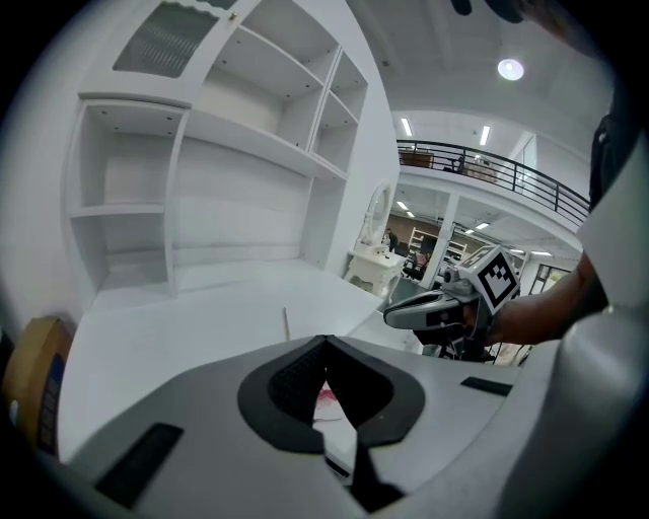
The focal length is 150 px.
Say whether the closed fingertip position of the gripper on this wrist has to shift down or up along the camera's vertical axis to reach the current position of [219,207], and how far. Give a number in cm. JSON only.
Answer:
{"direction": "up", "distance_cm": 27.8}

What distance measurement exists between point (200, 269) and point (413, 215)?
19.111 ft

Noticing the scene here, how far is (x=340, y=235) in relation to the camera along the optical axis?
4.403ft

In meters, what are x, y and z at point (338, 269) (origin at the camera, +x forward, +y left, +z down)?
(1.541, -0.152, 0.086)

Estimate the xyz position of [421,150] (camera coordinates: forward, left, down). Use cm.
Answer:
(332.3, -274.9, -309.3)

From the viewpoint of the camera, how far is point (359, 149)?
109.0cm

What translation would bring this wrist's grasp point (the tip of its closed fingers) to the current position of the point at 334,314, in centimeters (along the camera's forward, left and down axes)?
(38.5, -2.9, 12.7)

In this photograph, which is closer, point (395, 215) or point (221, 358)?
point (221, 358)

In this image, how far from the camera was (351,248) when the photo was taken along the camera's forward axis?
1.613m

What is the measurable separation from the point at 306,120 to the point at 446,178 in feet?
13.476

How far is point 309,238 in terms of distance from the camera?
3.055 ft

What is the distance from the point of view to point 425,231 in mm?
4619

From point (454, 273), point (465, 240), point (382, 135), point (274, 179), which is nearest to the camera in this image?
point (454, 273)

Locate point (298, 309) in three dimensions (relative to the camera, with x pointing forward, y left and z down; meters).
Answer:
(0.475, 0.078, 0.157)

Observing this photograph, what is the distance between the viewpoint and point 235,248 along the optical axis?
0.672 meters

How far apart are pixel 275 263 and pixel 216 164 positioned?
0.539 m

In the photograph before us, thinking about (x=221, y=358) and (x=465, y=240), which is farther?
(x=465, y=240)

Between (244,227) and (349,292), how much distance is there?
0.575 meters

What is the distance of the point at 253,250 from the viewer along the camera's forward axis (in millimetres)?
744

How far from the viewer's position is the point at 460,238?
13.290 ft

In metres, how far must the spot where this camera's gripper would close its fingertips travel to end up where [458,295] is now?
0.183

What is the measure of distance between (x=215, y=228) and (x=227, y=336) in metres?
0.479

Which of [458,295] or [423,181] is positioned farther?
[423,181]

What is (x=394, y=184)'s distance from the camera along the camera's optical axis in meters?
2.033

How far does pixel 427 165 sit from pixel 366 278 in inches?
159.45

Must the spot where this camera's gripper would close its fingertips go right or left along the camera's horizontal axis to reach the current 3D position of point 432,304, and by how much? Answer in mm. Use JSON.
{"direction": "right", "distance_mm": 141}

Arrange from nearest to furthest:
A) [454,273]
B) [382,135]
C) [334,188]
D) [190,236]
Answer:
[454,273] < [190,236] < [334,188] < [382,135]
